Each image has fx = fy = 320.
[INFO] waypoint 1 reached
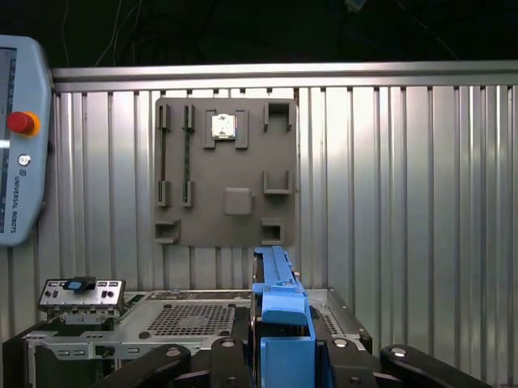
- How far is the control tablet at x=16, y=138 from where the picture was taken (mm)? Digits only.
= 442
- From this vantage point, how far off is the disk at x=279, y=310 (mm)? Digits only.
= 125
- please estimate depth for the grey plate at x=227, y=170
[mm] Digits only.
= 469
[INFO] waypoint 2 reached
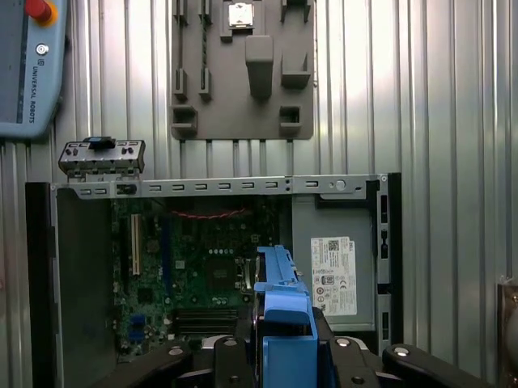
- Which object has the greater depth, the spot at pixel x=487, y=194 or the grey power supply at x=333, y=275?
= spot at pixel x=487, y=194
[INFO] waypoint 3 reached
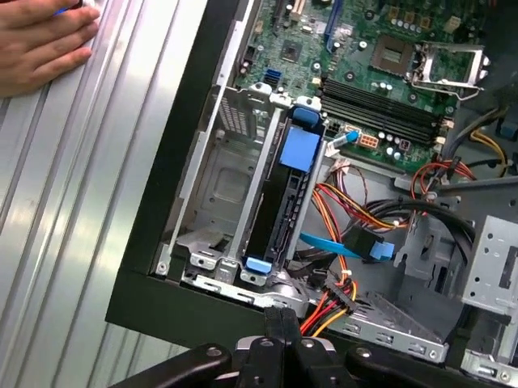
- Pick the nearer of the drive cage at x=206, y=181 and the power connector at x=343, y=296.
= power connector
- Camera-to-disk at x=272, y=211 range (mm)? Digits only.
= 218
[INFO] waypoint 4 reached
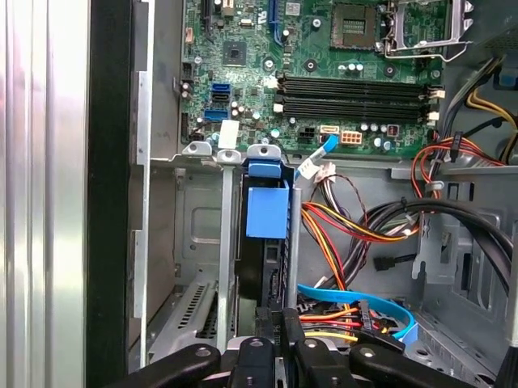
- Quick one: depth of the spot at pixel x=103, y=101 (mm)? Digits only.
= 146
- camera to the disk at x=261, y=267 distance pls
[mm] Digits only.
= 172
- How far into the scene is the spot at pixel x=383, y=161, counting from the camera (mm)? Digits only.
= 313
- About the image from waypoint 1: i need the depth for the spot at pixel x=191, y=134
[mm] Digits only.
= 469
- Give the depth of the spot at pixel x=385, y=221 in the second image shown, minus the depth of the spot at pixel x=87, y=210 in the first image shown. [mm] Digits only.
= -180
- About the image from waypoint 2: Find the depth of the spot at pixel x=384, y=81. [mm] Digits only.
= 466
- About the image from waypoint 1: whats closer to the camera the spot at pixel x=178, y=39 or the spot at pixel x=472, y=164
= spot at pixel x=472, y=164
